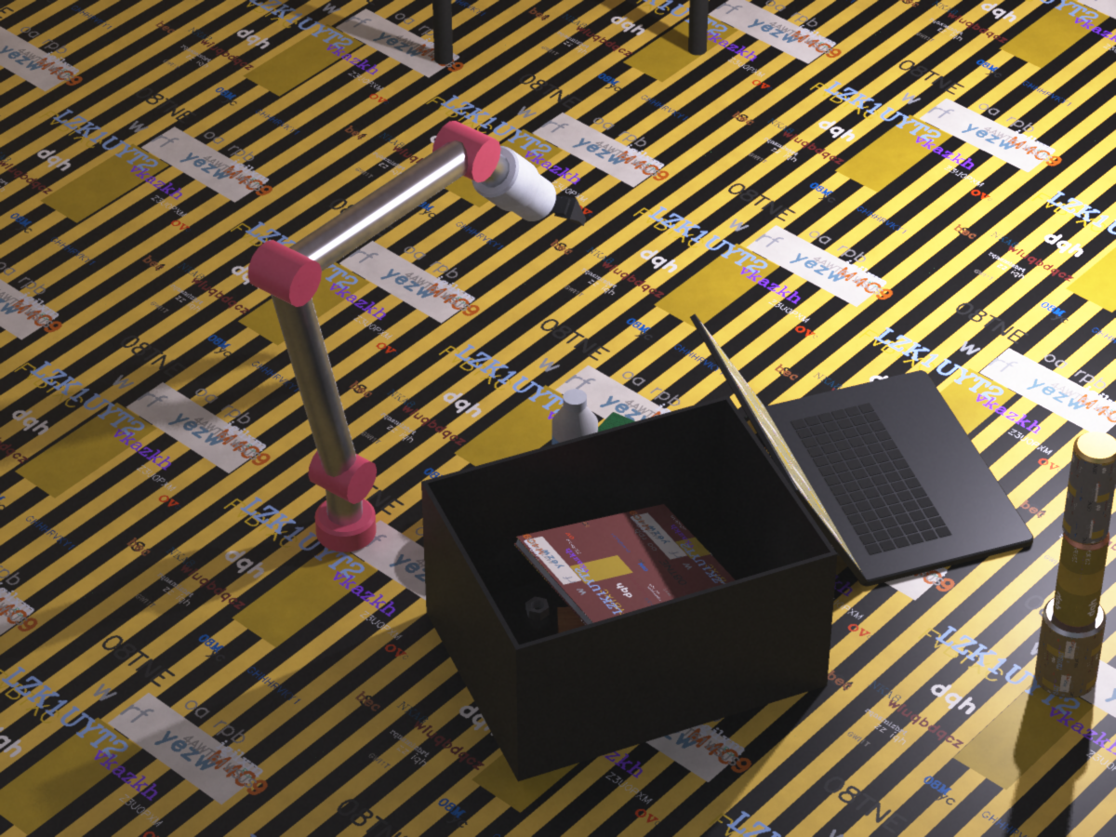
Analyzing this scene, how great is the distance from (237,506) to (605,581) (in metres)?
0.562

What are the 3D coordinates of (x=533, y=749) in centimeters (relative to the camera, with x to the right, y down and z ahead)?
(-2.9, 38.2, 378.6)

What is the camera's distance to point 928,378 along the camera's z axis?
14.189 feet

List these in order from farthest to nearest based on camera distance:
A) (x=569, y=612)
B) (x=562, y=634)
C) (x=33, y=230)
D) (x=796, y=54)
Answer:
1. (x=796, y=54)
2. (x=33, y=230)
3. (x=569, y=612)
4. (x=562, y=634)

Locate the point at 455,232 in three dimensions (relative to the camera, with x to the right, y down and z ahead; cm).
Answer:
(-14.4, -25.9, 457.5)

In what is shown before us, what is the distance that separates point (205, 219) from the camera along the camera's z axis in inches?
181.09

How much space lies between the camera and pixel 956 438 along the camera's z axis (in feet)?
13.902

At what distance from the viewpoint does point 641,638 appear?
3738 millimetres

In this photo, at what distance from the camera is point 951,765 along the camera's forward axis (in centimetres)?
383.0

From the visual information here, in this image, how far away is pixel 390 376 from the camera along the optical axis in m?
4.349

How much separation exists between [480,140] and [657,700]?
2.384 ft

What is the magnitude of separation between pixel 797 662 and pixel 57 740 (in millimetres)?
879

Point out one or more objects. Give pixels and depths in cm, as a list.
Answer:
- can [1090,488]: 369.3 cm

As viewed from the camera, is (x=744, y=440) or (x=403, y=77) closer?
(x=744, y=440)

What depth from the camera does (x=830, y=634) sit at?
12.692ft

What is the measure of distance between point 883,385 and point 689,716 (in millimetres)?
661

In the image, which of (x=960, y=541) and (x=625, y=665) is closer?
(x=625, y=665)

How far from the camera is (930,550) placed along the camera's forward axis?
13.395 feet
